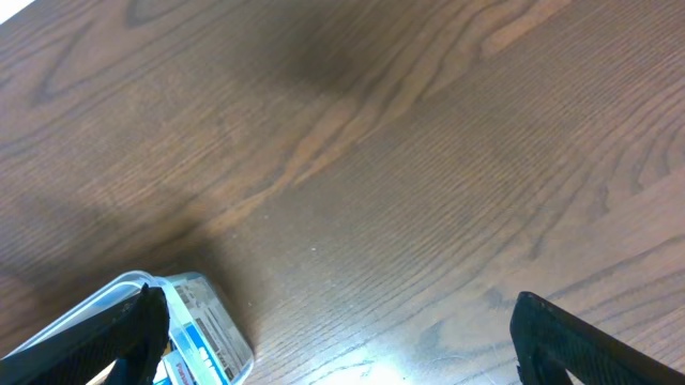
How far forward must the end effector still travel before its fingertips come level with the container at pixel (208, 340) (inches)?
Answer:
5.0
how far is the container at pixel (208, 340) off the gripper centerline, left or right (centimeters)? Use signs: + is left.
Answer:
+10.5
